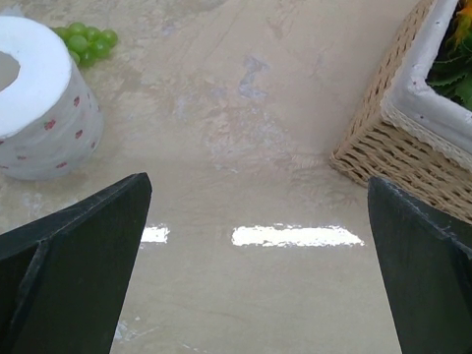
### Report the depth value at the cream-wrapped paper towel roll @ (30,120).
Its depth is about 276 mm.

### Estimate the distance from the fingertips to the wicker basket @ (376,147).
Roughly 225 mm.

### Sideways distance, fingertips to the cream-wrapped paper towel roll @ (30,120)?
Around 171 mm left.

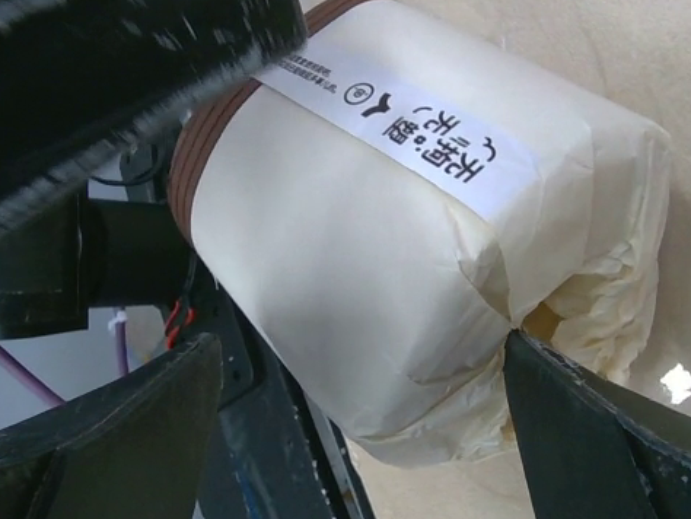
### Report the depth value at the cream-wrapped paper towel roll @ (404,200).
Its depth is about 127 mm.

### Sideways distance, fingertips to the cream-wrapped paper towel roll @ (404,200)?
Around 10 mm right.

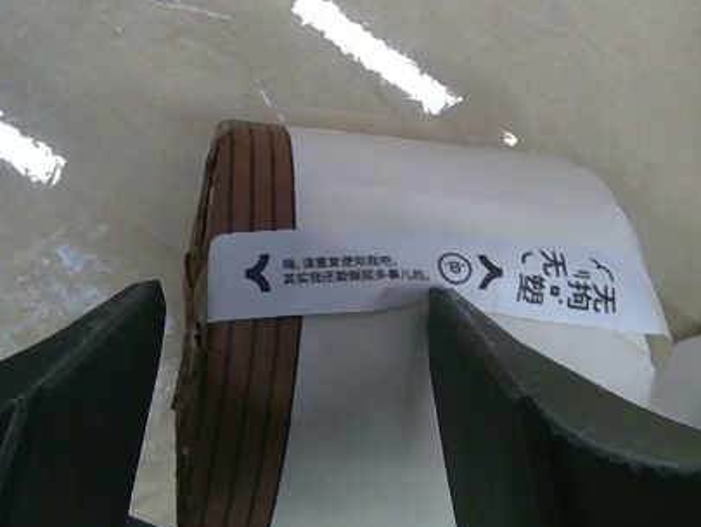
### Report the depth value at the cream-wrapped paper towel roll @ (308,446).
Its depth is about 142 mm.

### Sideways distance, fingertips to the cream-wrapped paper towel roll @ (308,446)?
Around 4 mm right.

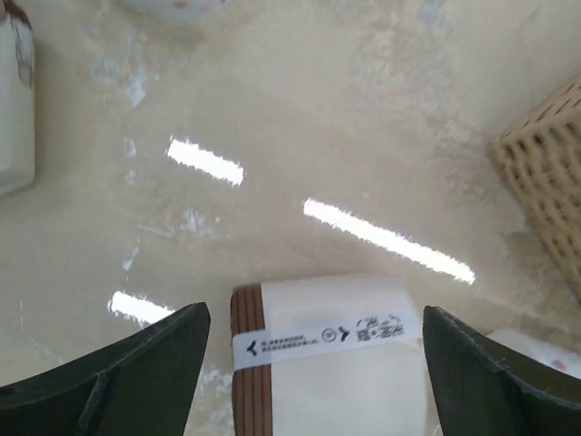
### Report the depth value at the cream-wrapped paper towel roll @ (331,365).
Its depth is about 221 mm.

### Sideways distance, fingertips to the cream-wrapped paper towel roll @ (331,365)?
Around 6 mm right.

